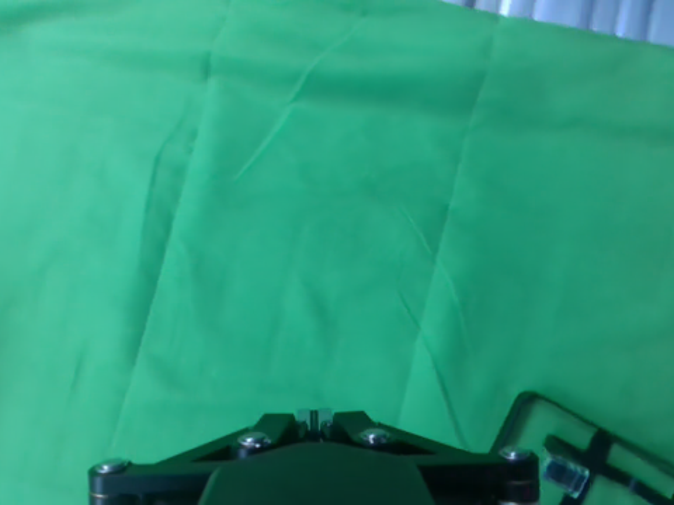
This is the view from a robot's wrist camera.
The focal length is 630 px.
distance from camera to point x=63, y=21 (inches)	16.6
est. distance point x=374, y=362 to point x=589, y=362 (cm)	14.0
